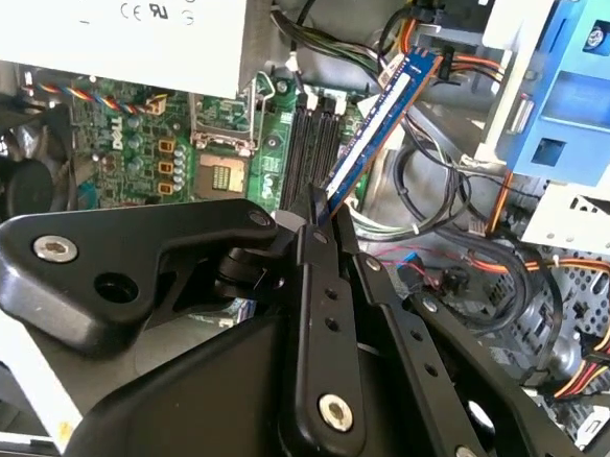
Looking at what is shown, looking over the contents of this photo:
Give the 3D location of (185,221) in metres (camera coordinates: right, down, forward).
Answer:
(-0.027, -0.002, 0.094)

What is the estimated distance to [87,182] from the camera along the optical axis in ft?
1.11

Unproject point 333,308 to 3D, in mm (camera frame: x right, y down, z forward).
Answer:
(6, 17, 87)

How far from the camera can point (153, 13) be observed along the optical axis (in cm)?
15.7

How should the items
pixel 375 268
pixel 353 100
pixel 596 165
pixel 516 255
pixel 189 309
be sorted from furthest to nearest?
1. pixel 353 100
2. pixel 516 255
3. pixel 596 165
4. pixel 375 268
5. pixel 189 309

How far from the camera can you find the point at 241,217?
108mm

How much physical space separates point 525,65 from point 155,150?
26.9 cm

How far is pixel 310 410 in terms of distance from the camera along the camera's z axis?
0.06 metres

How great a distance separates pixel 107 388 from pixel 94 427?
0.42 inches

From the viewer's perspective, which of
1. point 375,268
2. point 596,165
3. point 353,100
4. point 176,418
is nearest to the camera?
point 176,418

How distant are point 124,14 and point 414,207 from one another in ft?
0.81

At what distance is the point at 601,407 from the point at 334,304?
25.5 centimetres

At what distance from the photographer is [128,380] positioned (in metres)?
0.07

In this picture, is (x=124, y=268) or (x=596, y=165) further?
(x=596, y=165)

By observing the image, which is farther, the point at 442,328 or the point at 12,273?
the point at 442,328

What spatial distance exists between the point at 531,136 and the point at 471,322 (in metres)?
0.17

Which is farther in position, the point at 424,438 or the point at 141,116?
the point at 141,116

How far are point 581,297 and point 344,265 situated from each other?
0.25 metres

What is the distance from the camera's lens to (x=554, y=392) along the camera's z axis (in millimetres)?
272

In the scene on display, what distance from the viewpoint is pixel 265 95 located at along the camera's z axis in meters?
0.30

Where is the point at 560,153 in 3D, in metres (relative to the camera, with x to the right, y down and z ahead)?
(0.107, -0.031, 0.172)

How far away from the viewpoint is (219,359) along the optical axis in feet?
0.23

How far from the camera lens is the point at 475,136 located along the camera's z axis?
0.751 feet
